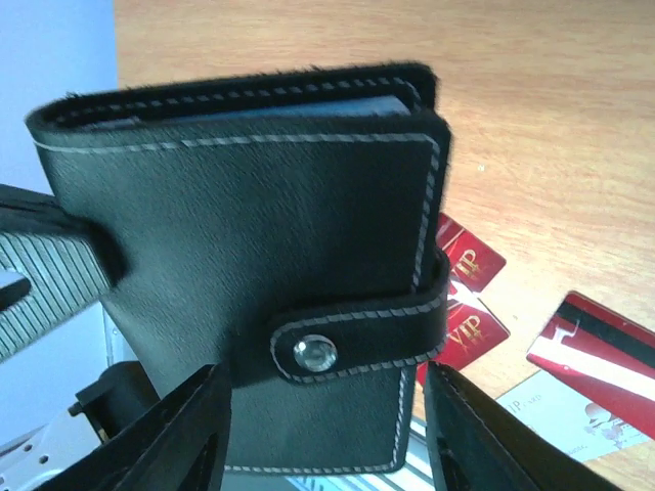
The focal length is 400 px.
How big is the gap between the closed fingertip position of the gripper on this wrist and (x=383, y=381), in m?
0.014

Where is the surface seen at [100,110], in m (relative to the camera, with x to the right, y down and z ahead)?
(-0.043, -0.025, 0.076)

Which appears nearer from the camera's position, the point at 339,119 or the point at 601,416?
the point at 339,119

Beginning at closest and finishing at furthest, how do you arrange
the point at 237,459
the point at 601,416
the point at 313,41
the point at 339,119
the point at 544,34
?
the point at 339,119, the point at 237,459, the point at 544,34, the point at 601,416, the point at 313,41

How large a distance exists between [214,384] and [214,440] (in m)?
0.012

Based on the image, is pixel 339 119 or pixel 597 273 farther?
pixel 597 273

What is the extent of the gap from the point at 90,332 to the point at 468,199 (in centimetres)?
64.0

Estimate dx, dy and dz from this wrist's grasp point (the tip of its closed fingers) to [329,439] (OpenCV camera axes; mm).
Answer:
(1, 20, 13)

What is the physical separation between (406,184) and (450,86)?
8.21 inches

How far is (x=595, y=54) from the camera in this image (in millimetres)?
203

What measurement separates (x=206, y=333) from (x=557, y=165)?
8.48 inches

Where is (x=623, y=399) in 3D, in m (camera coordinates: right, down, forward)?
(0.171, 0.090, 0.228)

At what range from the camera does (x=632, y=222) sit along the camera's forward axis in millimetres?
208

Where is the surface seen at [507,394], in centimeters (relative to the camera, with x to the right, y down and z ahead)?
(12.3, 10.2, 26.9)

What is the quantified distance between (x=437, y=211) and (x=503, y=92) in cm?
19.6

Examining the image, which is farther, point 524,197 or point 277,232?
point 524,197

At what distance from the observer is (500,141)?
0.239 meters

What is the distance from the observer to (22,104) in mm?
483

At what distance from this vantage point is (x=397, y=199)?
73 mm

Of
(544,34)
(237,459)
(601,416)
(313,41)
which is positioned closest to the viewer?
(237,459)

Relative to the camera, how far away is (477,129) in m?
0.246

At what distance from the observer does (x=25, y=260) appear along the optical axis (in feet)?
0.259

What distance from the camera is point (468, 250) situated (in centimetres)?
26.5

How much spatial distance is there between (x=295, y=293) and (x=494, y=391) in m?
0.246

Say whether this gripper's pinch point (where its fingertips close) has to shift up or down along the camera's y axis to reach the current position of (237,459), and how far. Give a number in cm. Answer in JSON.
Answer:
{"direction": "down", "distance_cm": 2.8}

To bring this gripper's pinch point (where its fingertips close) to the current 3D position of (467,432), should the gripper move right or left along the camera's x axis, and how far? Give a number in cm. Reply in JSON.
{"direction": "right", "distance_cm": 2.4}

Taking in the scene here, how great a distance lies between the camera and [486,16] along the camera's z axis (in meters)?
0.229
